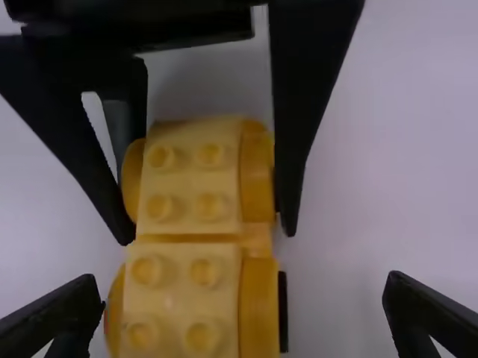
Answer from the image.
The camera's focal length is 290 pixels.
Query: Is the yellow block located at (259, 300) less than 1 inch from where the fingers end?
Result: Yes
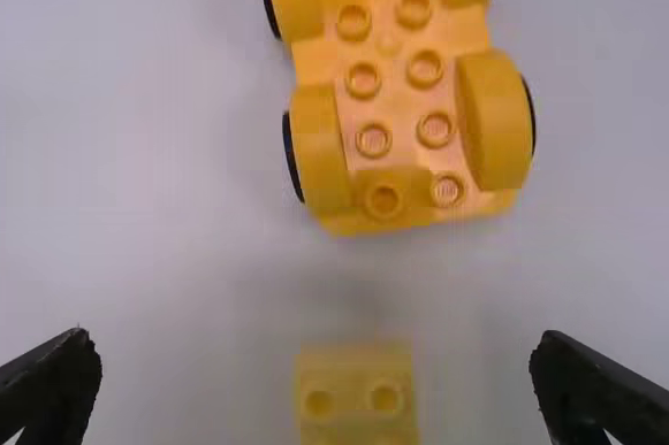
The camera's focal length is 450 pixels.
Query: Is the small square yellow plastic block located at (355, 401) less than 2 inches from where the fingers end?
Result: Yes
